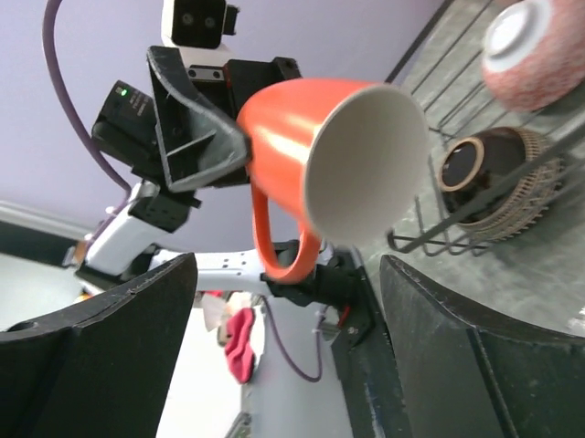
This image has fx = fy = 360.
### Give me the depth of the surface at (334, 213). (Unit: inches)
7.0

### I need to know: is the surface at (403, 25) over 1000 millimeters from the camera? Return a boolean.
false

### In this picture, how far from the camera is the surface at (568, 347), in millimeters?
43

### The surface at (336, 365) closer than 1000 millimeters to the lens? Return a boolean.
true

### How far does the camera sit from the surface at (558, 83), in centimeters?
31.2

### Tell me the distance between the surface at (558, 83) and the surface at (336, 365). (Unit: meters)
0.464

